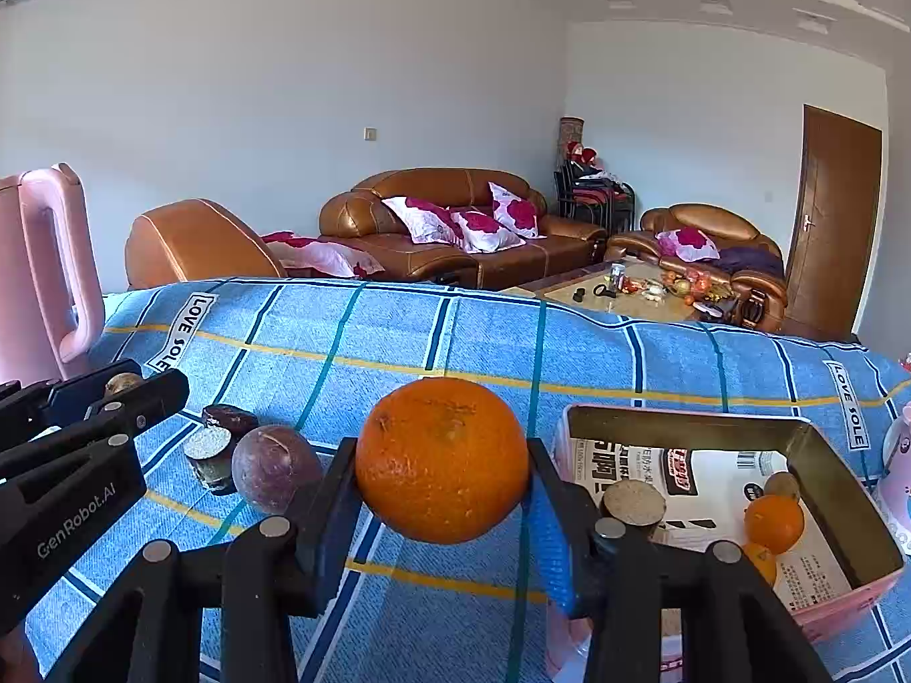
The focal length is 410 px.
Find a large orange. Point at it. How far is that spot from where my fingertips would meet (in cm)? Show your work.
Where the fingertips would meet: at (441, 454), depth: about 12.9 cm
Large orange: at (442, 465), depth: about 9.2 cm
Forward = object depth - fingertip depth = 9.2 - 12.9 = -3.7 cm
Right of the fingertips: about 0.0 cm
Down from the fingertips: about -0.8 cm
Total distance = sqrt(forward^2 + right^2 + down^2) = sqrt((-3.7)^2 + 0.0^2 + (-0.8)^2) = 3.8 cm
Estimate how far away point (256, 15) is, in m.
1.623
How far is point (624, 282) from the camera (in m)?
1.717
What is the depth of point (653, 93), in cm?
316.0
